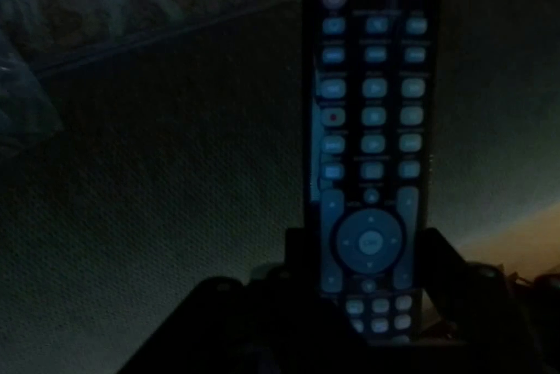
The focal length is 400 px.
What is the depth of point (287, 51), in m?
0.24
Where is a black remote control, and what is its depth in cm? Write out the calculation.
Location: (369, 37)
Endpoints: (306, 172), (428, 172)
Span in pixels = 428 − 306 = 122 px
Physical span ≈ 4.5 cm
Depth = focal length × physical span / span in pixels = 400 × 4.5 / 122 = 14.8 cm
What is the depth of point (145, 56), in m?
0.26
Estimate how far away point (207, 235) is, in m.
0.23
